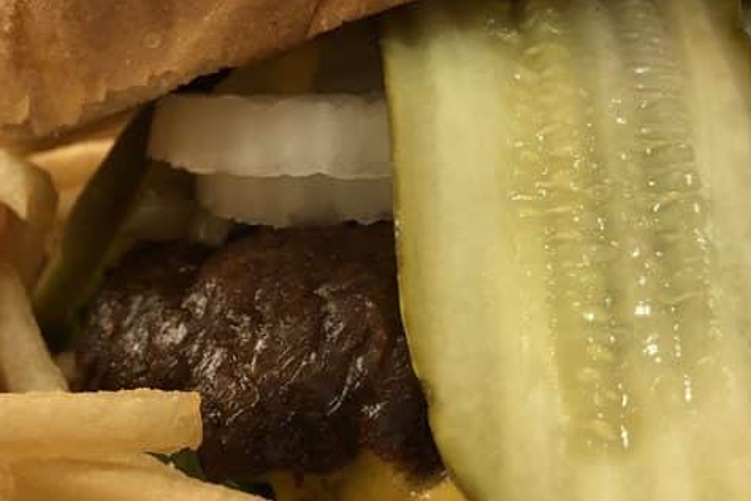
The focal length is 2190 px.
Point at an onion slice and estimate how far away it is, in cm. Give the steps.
Location: (274, 135)
Opposite edges: (151, 132), (388, 138)
Size in pixels = √((388 - 151)² + (138 - 132)²) = 237 px
True size ≈ 3.0 cm
Depth = focal length · true size / size in pixels = 2190 · 3.0 / 237 = 27.7 cm
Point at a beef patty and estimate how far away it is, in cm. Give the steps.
Location: (268, 346)
Opposite edges: (94, 302), (420, 390)
Size in pixels = √((420 - 94)² + (390 - 302)²) = 338 px
True size ≈ 4.1 cm
Depth = focal length · true size / size in pixels = 2190 · 4.1 / 338 = 26.6 cm
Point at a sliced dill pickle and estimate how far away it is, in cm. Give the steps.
Location: (92, 233)
Opposite edges: (45, 335), (149, 107)
Size in pixels = √((149 - 45)² + (335 - 107)²) = 251 px
True size ≈ 3.7 cm
Depth = focal length · true size / size in pixels = 2190 · 3.7 / 251 = 32.3 cm
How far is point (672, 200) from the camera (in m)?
0.243
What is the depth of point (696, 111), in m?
0.249
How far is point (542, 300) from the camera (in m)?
0.239
